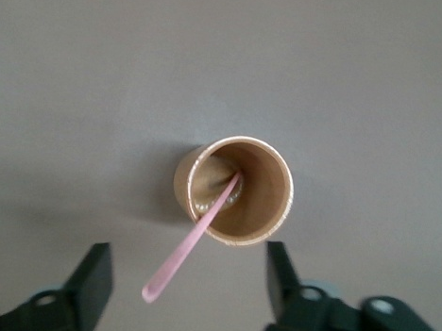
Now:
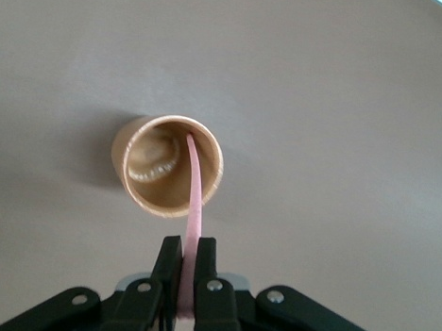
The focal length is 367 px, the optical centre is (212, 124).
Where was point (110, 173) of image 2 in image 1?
[173, 207]
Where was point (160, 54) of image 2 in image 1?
[210, 81]
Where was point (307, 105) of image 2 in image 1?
[371, 116]
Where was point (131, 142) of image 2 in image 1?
[193, 171]
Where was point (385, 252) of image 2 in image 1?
out of view
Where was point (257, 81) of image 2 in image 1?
[313, 97]
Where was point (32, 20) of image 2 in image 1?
[84, 63]
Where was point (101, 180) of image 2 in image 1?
[163, 216]
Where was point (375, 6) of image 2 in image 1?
[429, 3]
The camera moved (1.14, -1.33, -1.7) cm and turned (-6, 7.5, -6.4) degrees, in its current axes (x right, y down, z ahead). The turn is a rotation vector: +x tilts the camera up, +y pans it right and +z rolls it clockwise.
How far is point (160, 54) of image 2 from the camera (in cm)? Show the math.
Same point in image 1: (210, 81)
Lens distortion: small
With the camera's turn undone = (210, 81) rotated by (6, -7.5, 6.4) degrees = (168, 38)
Parallax in y = 38 - 54 = -16 px
Pixels from centre = 38 - 124 = -86 px
Depth = (focal length · move down - pixels from centre · move ahead) / parallax = (367 · (-1.33) - (-86) · (-1.7)) / (-16) = (-488.11 - 146.2) / (-16) = -634.31 / (-16) = 39.6 cm
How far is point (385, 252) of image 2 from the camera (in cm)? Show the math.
Same point in image 1: out of view, so can't triangulate
Depth by eye ≈ 50.1 cm
